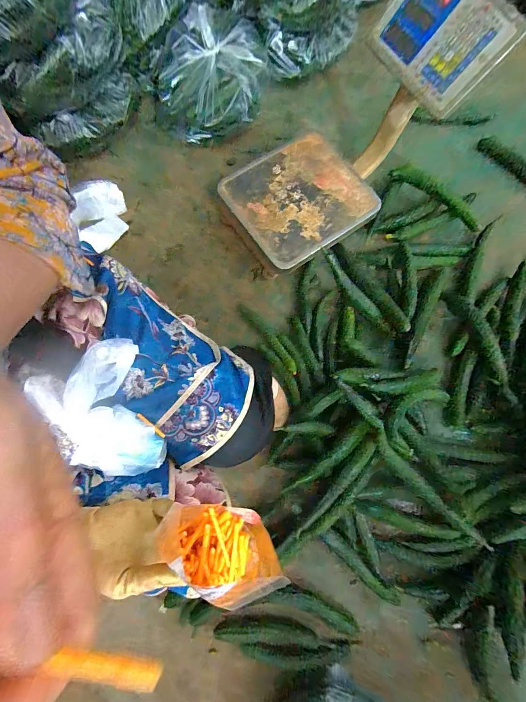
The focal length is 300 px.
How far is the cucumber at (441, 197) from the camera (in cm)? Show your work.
Endpoints: (391, 170), (479, 227)
Actual size ≈ 27.8 cm
Size in pixels = √((479 - 391)² + (227 - 170)²) = 105 px
Distance = focal length × actual size / size in pixels = 300 × 27.8 / 105 = 79.4 cm
